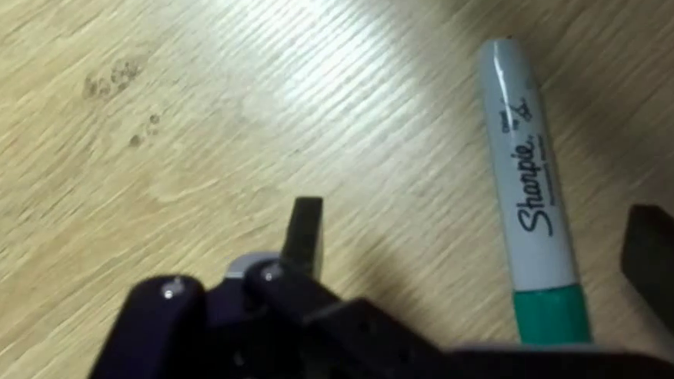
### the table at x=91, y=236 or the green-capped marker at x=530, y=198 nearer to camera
the green-capped marker

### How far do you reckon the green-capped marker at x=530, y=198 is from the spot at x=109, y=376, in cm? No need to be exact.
15 cm

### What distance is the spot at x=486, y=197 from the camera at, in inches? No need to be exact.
8 in

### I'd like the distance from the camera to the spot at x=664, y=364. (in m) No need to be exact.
0.09 m

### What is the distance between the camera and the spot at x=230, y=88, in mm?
228 mm

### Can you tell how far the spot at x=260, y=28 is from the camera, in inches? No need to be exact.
9 in

